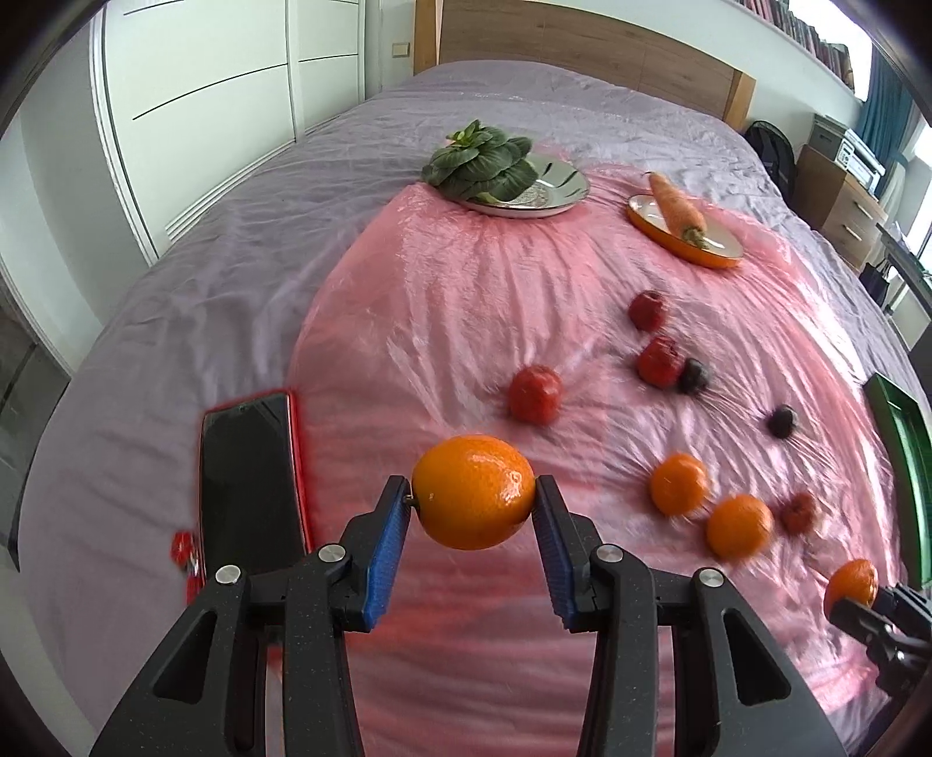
Question: If the carrot @ x=684, y=219 is tapped gently on its left side as the camera sees it, so it shifts a bit, are the red apple @ x=535, y=392 and the carrot @ x=684, y=219 closer together or further apart afterwards?
Answer: further apart

Question: Trimming the picture from its right side, which would disappear sooner: the carrot @ x=684, y=219 or the smooth orange @ x=473, y=484?
Answer: the carrot

